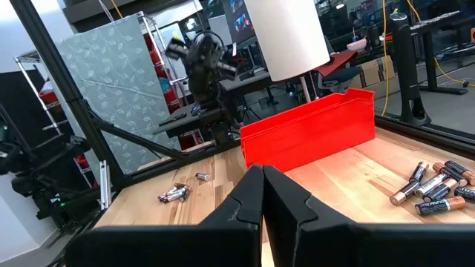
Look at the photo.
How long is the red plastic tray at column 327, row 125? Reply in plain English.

It's about 11.1 inches long.

